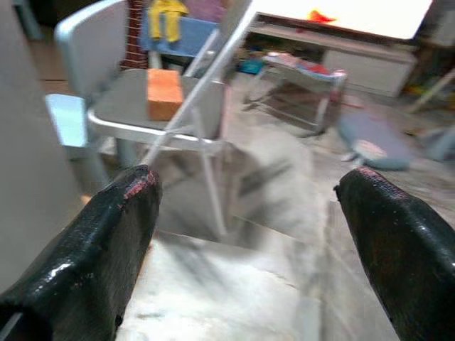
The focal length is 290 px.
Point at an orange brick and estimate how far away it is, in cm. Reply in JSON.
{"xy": [165, 94], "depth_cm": 79.2}
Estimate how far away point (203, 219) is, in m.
1.043
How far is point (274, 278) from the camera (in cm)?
90.5
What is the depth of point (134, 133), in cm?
75.8
